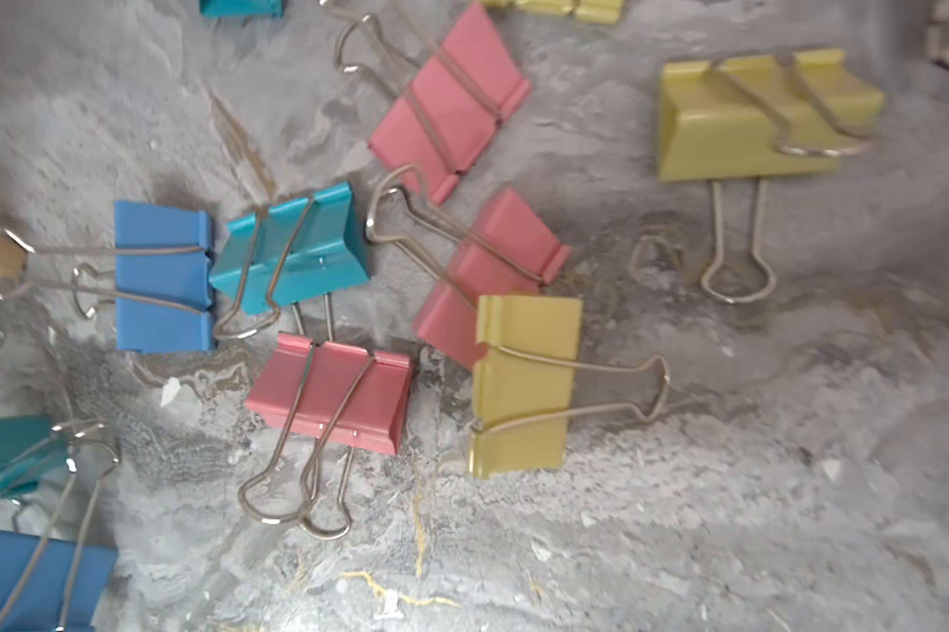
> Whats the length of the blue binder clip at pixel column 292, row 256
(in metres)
0.057 meters
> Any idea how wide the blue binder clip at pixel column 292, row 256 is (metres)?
0.034 meters
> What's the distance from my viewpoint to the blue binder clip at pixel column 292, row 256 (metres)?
0.166 meters
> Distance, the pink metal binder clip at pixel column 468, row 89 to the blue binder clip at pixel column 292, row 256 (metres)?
0.077 meters
